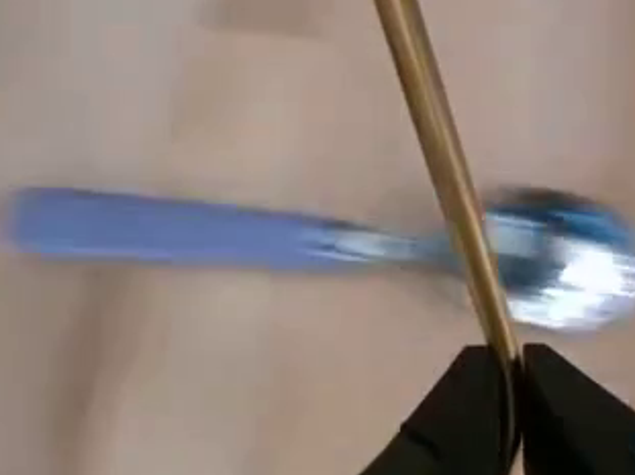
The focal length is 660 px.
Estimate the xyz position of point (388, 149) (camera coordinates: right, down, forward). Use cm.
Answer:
(2.0, -2.3, 17.7)

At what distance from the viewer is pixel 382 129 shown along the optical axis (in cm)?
17.9

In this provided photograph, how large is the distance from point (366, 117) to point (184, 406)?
0.089m

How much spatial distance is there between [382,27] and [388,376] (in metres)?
0.094

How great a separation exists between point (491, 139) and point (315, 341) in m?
0.070

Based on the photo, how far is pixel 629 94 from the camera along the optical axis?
16.8 cm

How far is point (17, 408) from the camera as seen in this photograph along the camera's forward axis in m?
0.183

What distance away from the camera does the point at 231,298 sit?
17.8 centimetres

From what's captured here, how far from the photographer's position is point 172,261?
182mm

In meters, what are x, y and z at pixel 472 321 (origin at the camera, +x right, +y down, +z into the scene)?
(0.040, 0.021, 0.164)

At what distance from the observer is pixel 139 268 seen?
18.4cm

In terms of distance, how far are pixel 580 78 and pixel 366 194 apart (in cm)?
6.6

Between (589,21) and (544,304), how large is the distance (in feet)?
0.263

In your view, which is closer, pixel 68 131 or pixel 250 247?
pixel 250 247

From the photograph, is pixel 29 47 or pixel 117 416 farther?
pixel 29 47

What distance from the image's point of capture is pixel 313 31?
188 millimetres

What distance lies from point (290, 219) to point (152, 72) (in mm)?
59

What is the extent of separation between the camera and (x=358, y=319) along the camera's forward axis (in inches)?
6.71

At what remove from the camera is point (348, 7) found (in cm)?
18.8

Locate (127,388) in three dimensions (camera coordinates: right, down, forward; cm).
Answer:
(-4.7, 3.9, 17.9)
